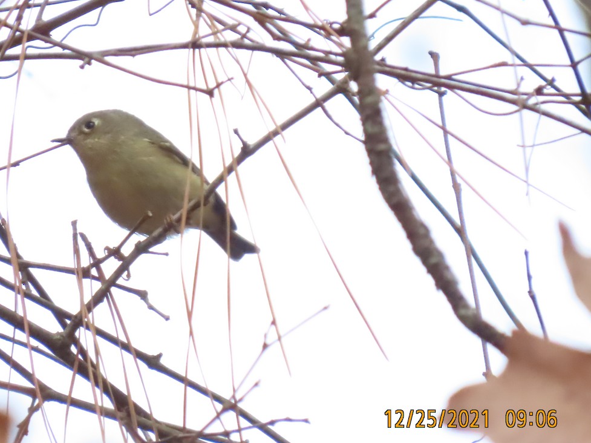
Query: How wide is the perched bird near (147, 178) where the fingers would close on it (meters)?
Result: about 0.040m
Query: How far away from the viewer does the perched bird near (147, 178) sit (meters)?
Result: about 0.497m
